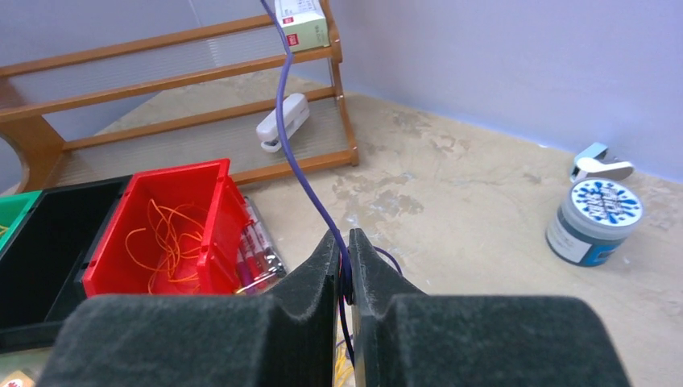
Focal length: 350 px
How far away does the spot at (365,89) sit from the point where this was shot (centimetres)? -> Around 62.3 cm.
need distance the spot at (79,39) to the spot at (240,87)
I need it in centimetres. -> About 28.3 cm.
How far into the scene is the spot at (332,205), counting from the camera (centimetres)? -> Maybe 45.9 cm.
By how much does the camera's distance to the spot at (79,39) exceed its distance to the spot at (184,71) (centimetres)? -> The spot at (79,39) is farther by 16.7 cm.
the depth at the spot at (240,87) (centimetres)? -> 69.1 cm.
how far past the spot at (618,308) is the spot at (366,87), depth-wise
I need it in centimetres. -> It's 28.6 cm farther away.
